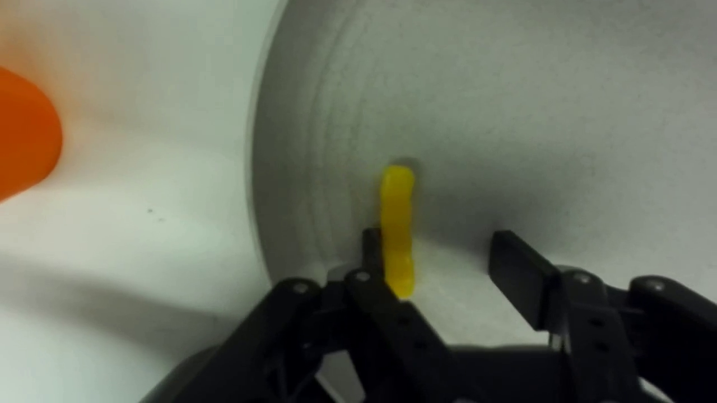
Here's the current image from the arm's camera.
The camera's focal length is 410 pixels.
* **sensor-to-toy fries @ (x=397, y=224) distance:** 16.0 centimeters.
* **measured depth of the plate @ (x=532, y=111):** 15.9 centimeters.
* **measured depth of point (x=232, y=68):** 16.3 centimeters.
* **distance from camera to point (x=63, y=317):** 17.8 centimeters.
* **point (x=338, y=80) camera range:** 15.4 centimeters.
